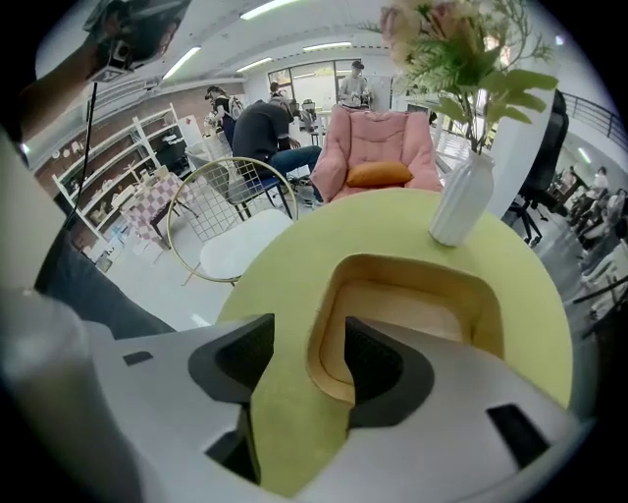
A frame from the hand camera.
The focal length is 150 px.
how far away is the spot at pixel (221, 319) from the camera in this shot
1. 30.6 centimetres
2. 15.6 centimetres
2. 15.6 centimetres
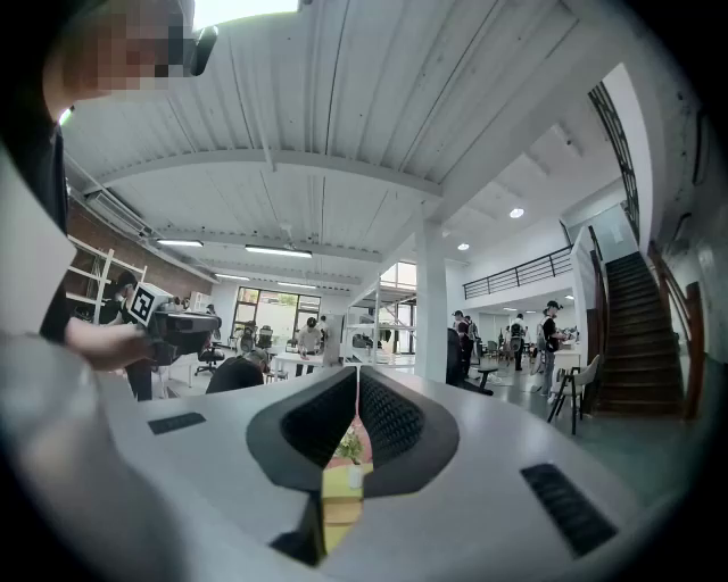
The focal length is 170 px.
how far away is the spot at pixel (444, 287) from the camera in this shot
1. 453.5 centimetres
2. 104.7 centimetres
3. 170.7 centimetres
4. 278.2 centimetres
3. 170.7 centimetres
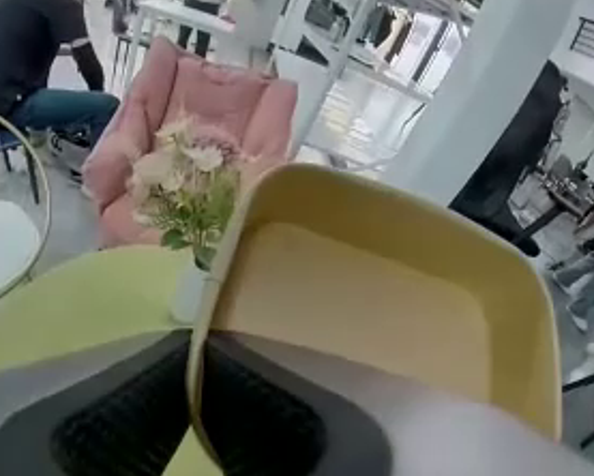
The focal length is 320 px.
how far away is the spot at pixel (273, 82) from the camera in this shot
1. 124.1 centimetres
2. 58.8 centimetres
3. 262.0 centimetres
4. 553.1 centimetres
1. 124.1 centimetres
